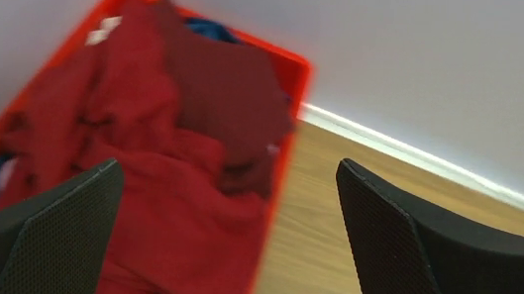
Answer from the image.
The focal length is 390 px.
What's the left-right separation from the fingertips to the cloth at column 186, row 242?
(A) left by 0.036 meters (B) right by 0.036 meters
A
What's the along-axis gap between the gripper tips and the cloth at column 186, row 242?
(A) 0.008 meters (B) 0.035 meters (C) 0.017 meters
B
